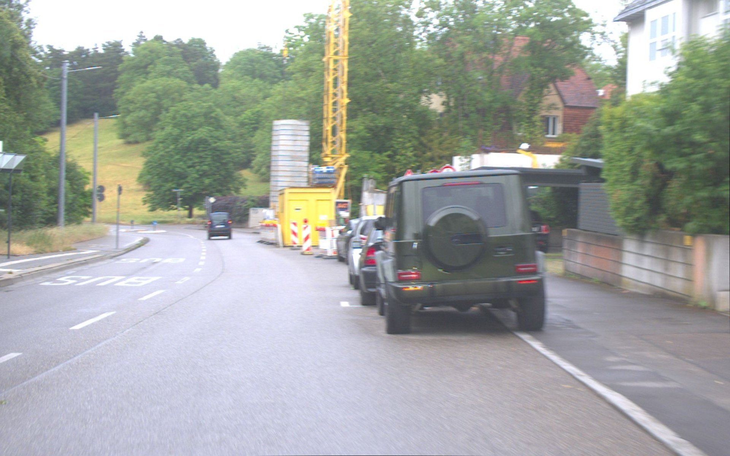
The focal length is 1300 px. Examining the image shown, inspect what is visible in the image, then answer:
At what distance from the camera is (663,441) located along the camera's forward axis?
27.7ft

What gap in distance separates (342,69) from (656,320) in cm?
5707

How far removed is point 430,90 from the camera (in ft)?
256

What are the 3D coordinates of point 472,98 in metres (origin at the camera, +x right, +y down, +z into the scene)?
(6.65, -7.51, 78.85)

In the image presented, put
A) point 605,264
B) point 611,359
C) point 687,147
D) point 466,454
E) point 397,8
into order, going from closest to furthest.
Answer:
point 466,454
point 611,359
point 687,147
point 605,264
point 397,8

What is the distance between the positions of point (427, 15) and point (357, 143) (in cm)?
859

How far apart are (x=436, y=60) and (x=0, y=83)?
89.8 feet

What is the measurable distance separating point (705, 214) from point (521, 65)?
199 ft

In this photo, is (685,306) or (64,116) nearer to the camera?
(685,306)

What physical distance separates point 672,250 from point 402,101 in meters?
57.4

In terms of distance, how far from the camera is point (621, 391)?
35.4 feet

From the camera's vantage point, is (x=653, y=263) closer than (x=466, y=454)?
No

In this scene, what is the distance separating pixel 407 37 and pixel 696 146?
60140mm

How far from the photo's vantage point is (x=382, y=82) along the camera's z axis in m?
77.5

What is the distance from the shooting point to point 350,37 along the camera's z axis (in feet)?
239

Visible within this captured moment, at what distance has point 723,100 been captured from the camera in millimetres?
17351

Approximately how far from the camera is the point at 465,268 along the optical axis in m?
15.3

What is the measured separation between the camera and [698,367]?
1230 cm

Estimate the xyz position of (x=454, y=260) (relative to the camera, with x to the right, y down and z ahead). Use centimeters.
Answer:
(106, 42, 1508)

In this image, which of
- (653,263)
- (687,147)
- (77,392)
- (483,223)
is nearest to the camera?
(77,392)

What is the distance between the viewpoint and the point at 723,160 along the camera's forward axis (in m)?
18.3

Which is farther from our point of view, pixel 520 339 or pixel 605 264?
pixel 605 264

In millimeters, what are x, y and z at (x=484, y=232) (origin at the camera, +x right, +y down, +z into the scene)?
(1407, 107, 15101)
